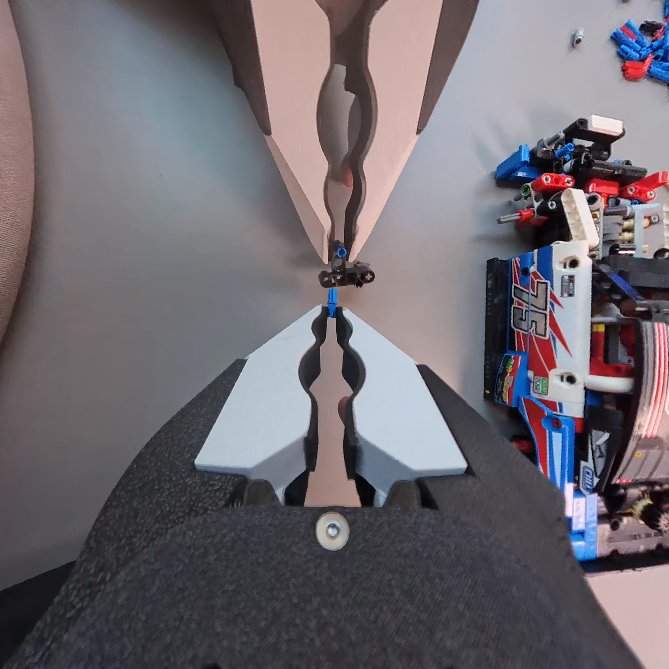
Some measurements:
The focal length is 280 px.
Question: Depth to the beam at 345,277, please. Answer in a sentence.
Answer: From where the picture was taken, the beam at 345,277 is about 6.1 in away.

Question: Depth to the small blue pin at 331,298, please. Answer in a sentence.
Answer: From where the picture was taken, the small blue pin at 331,298 is about 5.6 in away.

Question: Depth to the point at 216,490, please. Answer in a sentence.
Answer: From where the picture was taken, the point at 216,490 is about 2.3 in away.

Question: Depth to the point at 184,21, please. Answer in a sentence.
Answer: From where the picture was taken, the point at 184,21 is about 6.3 in away.

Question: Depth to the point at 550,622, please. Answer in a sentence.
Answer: From where the picture was taken, the point at 550,622 is about 1.6 in away.

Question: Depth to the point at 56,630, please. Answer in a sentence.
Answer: From where the picture was taken, the point at 56,630 is about 1.6 in away.

